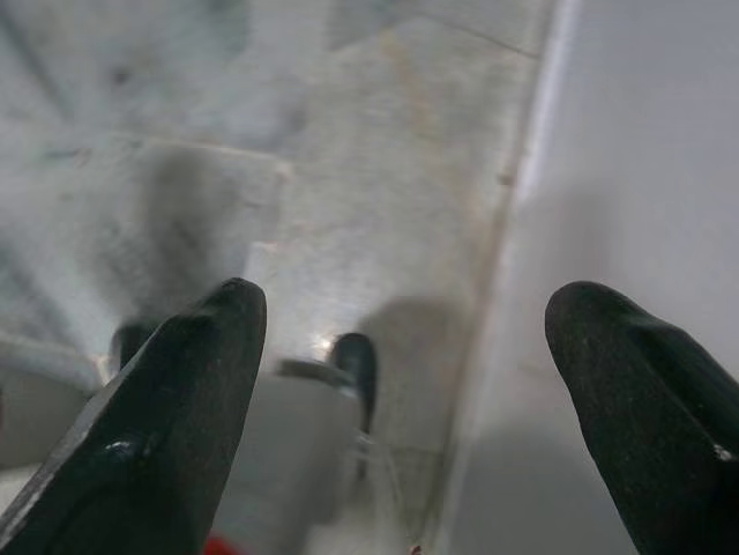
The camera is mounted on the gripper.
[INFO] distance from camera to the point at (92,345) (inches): 26.0
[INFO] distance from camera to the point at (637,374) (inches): 2.8
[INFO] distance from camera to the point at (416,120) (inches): 25.3
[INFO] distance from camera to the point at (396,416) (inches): 24.6
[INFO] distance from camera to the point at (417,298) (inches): 24.9
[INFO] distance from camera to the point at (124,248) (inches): 26.2
